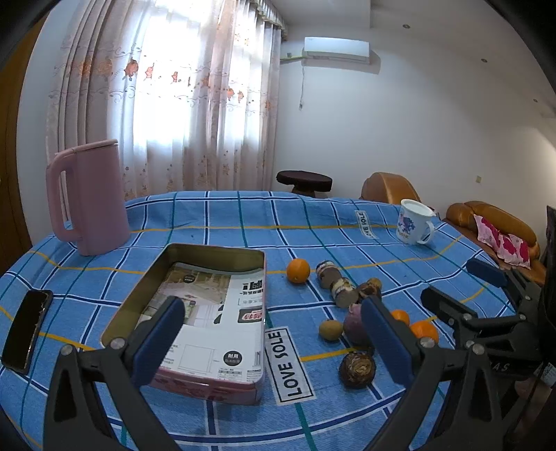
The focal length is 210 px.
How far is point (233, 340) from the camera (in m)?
0.207
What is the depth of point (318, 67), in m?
1.963
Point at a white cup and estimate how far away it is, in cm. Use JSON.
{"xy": [414, 221], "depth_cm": 44.1}
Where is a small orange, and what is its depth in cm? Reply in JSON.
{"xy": [298, 271], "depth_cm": 30.1}
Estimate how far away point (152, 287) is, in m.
0.242
